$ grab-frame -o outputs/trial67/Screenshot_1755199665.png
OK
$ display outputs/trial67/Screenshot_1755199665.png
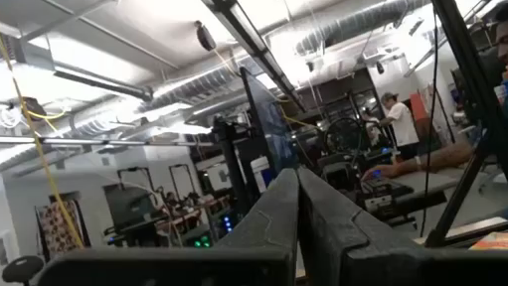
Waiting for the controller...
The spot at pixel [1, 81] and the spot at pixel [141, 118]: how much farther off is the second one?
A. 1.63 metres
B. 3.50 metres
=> A
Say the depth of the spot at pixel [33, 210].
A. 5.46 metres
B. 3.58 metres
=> A
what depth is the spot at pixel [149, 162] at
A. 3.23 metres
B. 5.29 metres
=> B
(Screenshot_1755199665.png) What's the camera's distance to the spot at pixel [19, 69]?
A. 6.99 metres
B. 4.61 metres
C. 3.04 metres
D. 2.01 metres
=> C
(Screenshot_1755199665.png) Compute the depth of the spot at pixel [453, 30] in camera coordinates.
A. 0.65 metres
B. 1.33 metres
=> A
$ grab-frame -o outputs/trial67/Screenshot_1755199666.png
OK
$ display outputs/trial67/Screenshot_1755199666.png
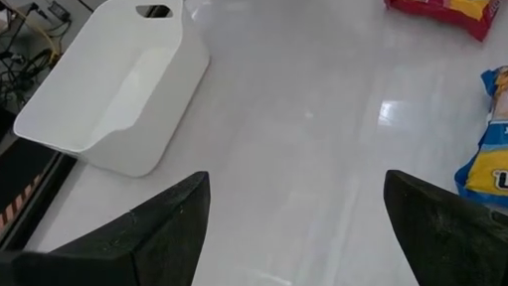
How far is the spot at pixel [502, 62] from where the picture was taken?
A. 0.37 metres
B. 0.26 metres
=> B
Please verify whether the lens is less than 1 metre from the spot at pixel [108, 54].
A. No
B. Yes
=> B
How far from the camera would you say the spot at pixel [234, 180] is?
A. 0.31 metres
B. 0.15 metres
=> A
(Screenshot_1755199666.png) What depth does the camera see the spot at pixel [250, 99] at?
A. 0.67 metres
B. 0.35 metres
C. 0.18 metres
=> B
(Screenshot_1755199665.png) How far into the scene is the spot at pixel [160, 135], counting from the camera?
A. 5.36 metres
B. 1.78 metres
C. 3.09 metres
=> A
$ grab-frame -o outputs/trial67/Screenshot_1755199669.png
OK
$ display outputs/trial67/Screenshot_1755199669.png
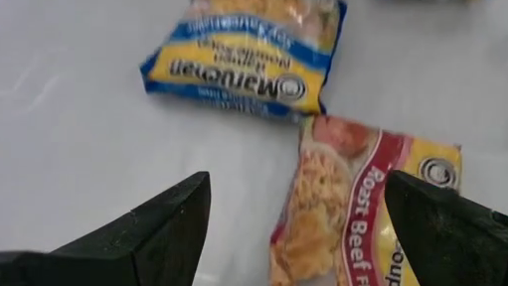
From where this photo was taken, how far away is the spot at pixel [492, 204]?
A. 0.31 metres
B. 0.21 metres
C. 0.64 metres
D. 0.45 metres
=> B
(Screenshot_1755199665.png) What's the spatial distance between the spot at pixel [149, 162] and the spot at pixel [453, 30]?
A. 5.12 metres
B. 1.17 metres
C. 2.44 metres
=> A
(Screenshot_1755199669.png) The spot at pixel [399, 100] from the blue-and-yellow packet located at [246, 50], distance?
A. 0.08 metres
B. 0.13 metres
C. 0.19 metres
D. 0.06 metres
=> B
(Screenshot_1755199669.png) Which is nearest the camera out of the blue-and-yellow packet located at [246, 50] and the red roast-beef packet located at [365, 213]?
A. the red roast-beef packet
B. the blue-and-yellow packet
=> A
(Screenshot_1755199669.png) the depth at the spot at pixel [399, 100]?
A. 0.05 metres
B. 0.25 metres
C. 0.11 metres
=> B
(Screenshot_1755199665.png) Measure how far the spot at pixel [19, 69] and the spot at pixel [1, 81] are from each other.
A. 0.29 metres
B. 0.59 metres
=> B
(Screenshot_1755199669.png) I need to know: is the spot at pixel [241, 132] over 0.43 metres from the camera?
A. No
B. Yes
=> A
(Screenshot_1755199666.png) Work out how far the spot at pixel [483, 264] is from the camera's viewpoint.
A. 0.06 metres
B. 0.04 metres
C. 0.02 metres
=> A
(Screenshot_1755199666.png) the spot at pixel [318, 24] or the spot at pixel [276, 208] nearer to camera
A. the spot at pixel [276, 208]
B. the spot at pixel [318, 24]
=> A
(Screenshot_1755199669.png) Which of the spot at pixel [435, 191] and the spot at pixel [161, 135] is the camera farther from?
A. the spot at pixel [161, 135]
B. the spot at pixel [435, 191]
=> A
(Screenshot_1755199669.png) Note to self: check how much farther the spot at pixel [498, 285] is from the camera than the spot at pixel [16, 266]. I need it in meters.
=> 0.02 metres
